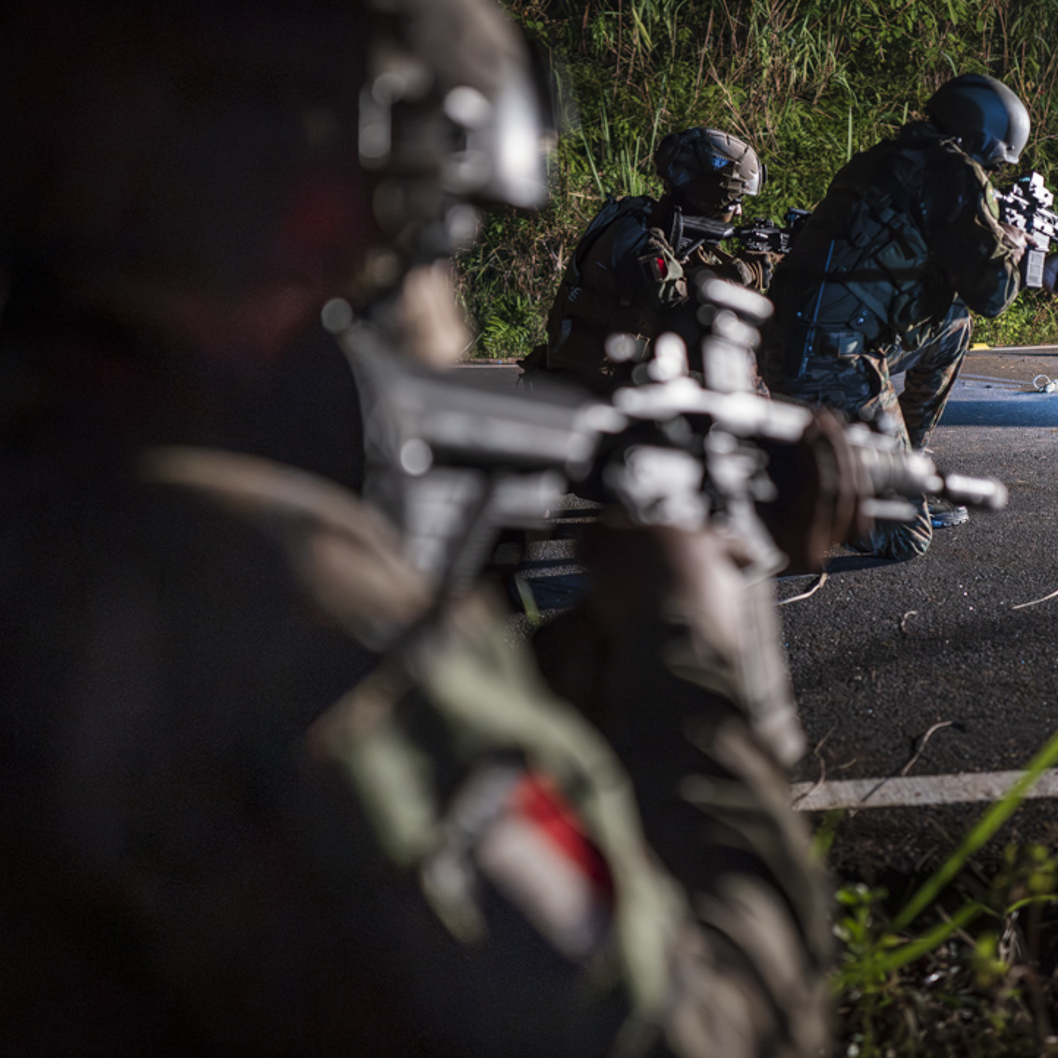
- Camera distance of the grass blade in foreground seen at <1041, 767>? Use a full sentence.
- The grass blade in foreground seen at <1041, 767> sits about 111.8 cm away.
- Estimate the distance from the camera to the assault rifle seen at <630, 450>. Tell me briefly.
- About 113.8 cm.
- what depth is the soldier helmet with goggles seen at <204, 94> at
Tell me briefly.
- It's roughly 84.1 cm from the lens.
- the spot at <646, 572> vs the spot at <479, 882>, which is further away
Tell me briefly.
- The spot at <646, 572> is the farther one.
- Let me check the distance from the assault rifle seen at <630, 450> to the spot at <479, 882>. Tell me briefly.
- That's roughly 39.8 cm.
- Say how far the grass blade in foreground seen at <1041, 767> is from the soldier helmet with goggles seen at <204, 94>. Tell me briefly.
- About 68.8 cm apart.
